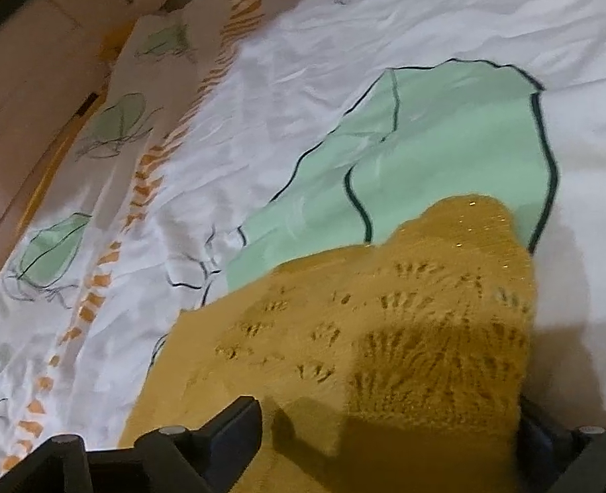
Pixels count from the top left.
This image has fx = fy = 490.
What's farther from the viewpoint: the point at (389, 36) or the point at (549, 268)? point at (389, 36)
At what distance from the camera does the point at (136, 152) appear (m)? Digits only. 0.720
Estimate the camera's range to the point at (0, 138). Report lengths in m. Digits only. 0.928
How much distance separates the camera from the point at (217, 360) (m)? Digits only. 0.180
